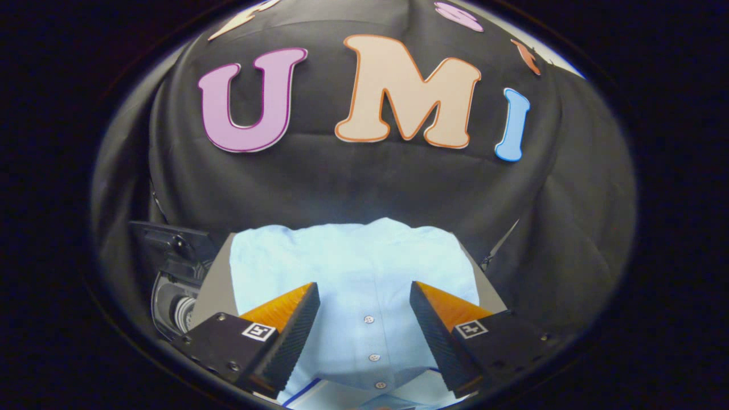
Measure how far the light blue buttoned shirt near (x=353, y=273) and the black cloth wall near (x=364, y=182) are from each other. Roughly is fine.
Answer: The distance from the light blue buttoned shirt near (x=353, y=273) to the black cloth wall near (x=364, y=182) is 30 cm.
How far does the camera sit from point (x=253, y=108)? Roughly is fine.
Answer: Looking through the camera, point (x=253, y=108) is about 29 cm away.
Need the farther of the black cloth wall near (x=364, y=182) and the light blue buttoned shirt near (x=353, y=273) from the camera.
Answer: Between the black cloth wall near (x=364, y=182) and the light blue buttoned shirt near (x=353, y=273), the object deeper in the scene is the black cloth wall.
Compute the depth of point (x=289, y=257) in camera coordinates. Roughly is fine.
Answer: Measured from the camera, point (x=289, y=257) is 22 cm away.
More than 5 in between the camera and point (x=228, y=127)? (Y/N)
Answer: Y
